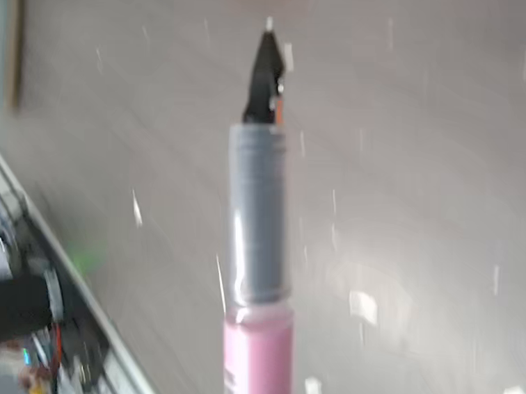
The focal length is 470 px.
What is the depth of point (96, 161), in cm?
40.9
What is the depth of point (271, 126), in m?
0.073
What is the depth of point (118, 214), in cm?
38.9
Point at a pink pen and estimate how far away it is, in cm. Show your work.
Position in the image: (259, 321)
Edge pixels: (228, 312), (292, 314)
Size in pixels = sqrt((292 - 228)^2 + (314 - 312)^2) = 64 px
True size: about 1.1 cm
Depth = focal length * true size / size in pixels = 470 * 1.1 / 64 = 8.1 cm
